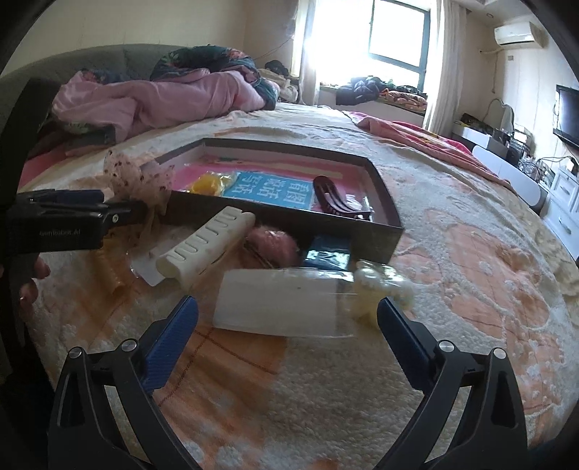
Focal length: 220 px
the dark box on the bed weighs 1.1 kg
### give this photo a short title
cluttered bed in a bright room

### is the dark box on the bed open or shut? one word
open

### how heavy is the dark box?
the dark box weighs 1.1 kg.

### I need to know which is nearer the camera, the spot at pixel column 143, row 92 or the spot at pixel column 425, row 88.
The spot at pixel column 143, row 92.

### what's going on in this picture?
a black gripper is over a bed with a patterned cover, where a dark open box and a bunch of small items are lying, with a bright window in the background.

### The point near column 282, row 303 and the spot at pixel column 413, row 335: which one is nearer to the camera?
The spot at pixel column 413, row 335.

